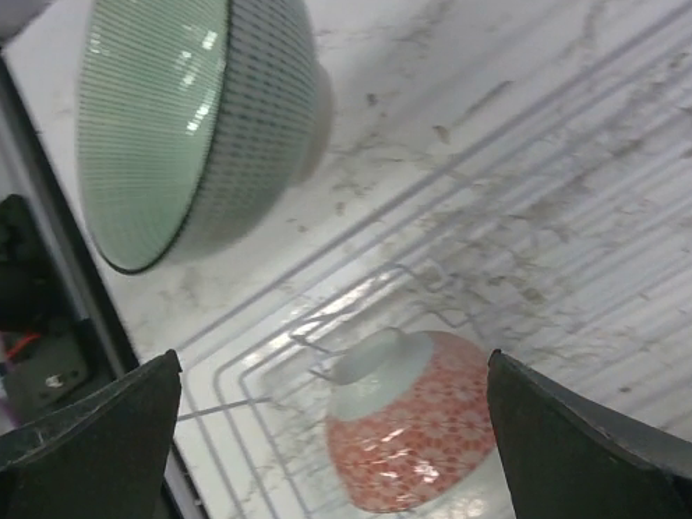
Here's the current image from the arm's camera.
distance from fingertips to the green bowl located at (182, 98) - 0.113 m
sideways offset of the red flowered bowl located at (419, 410) from fingertips - Right 0.041 m
remaining end effector advance to the red flowered bowl located at (419, 410) - 0.047 m
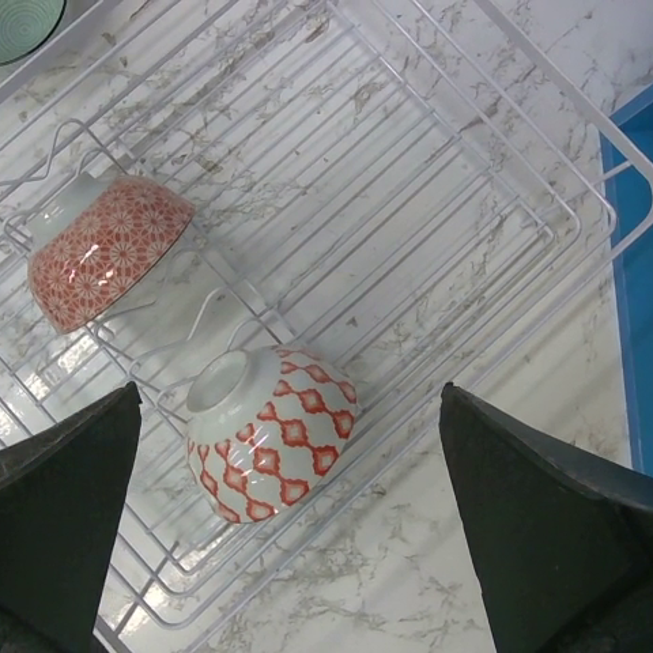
distance from fingertips to the red starred bowl located at (106, 252) - 0.177 m
sideways offset of the red-lattice bowl located at (271, 434) from fingertips - Left 0.010 m
remaining end effector advance to the red-lattice bowl located at (271, 434) - 0.058 m
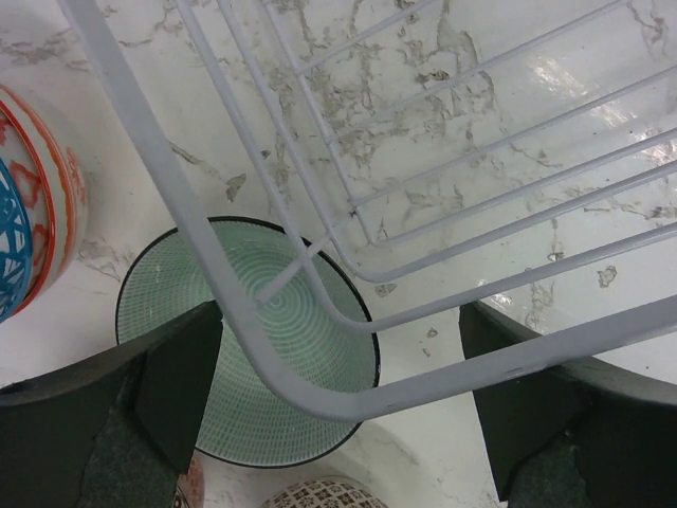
distance from fingertips to the red-and-blue bowl located at (32, 212) - 0.119 m
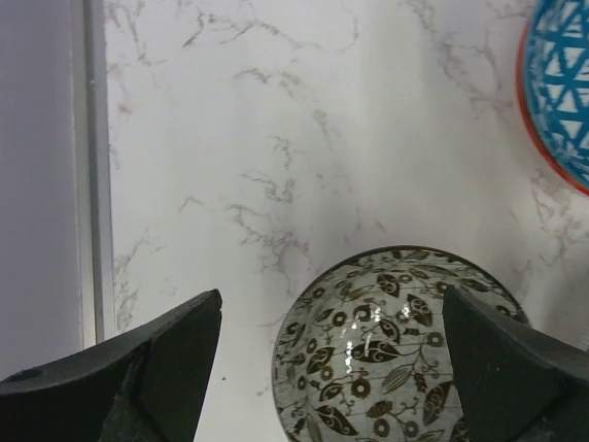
distance from fingertips to the leaf bowl located at (391, 361) - 0.091 m
